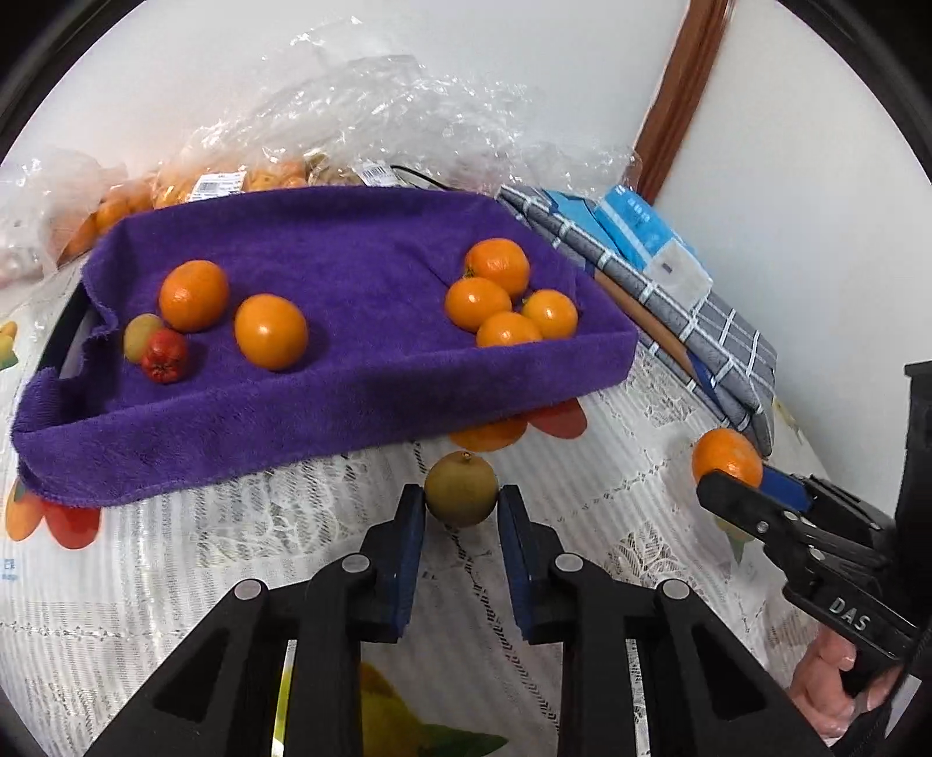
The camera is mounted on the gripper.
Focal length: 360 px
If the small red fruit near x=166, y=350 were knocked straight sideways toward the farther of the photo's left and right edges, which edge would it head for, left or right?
right
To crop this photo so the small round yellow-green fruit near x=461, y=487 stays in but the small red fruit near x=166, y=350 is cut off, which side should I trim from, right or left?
left
